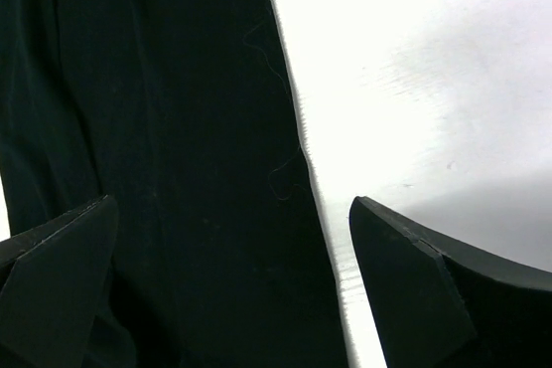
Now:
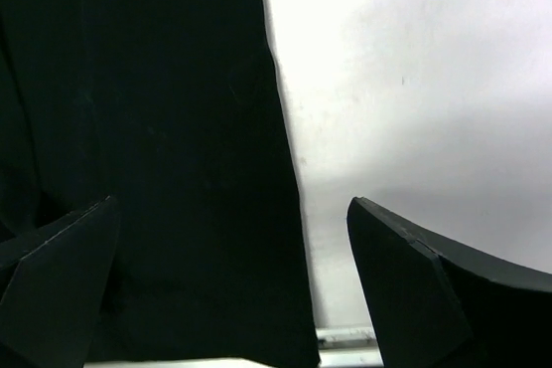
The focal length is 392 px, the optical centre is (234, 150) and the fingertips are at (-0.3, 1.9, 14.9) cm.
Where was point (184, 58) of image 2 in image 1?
[232, 163]
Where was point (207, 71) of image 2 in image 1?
[252, 173]
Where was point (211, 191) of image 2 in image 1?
[258, 273]
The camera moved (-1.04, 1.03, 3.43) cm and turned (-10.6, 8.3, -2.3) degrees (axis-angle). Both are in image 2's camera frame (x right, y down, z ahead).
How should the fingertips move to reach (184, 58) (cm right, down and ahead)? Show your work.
In image 1: (232, 163)
Lens distortion: small
With the camera's turn undone = (232, 163) rotated by (10.6, -8.3, 2.3) degrees = (175, 88)
Disparity in y = 88 - 58 = 30 px
Pixels from centre = 88 - 150 = -62 px
Depth = (focal length * move down - pixels from centre * move ahead) / disparity = (392 * 1.03 - (-62) * 3.43) / 30 = (403.76 - (-212.66)) / 30 = 616.42 / 30 = 20.5 cm
Right of the camera = (x - centre x) * depth / focal length = (184 - 234) * 20.5 / 392 = -2.6 cm
Down from the camera = (y - centre y) * depth / focal length = (58 - 150) * 20.5 / 392 = -4.8 cm
From the fingertips = (right, down, depth) - fingertips = (-2.6, -4.8, 20.5) - (-0.3, 1.9, 14.9) = (-2.3, -6.7, 5.6) cm
Would the fingertips close on that exact spot? no
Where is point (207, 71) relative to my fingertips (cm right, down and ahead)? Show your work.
In image 1: (252, 173)
Lens distortion: small
With the camera's turn undone = (252, 173) rotated by (10.6, -8.3, 2.3) degrees = (195, 100)
Disparity in y = 100 - 71 = 29 px
Pixels from centre = 100 - 150 = -50 px
Depth = (focal length * move down - pixels from centre * move ahead) / disparity = (392 * 1.03 - (-50) * 3.43) / 29 = (403.76 - (-171.5)) / 29 = 575.26 / 29 = 19.8 cm
Right of the camera = (x - centre x) * depth / focal length = (207 - 234) * 19.8 / 392 = -1.4 cm
Down from the camera = (y - centre y) * depth / focal length = (71 - 150) * 19.8 / 392 = -4.0 cm
From the fingertips = (right, down, depth) - fingertips = (-1.4, -4.0, 19.8) - (-0.3, 1.9, 14.9) = (-1.1, -5.9, 4.9) cm
Would the fingertips close on that exact spot? no
